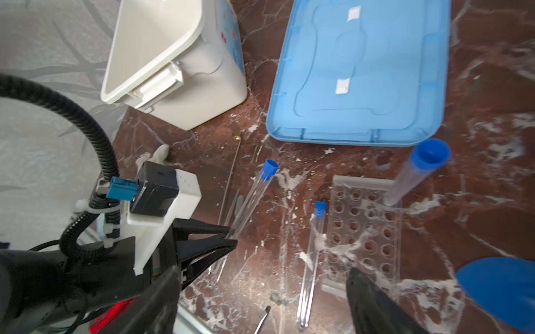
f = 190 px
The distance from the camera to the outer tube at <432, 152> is 10.8 cm.
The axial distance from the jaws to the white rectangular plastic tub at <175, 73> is 26.3 cm.
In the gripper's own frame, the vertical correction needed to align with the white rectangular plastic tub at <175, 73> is 7.9 cm up.
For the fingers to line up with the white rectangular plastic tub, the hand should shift 12.8 cm left.
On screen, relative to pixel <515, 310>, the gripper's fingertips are higher.
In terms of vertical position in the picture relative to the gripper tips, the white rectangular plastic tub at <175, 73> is further up.
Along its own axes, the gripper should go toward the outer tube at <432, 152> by 10.0 cm right and 4.6 cm up.
